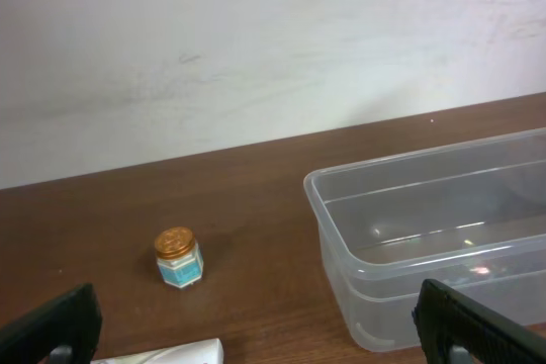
How wide does the hand have to open to take the jar seen at (180, 262) (cm)?
approximately 4.1 cm
Give me the range from the camera to the container seen at (440, 213). [cm]
approximately 33.8 cm
What's the end-to-end length of the jar seen at (180, 262) (cm)?
approximately 5.8 cm
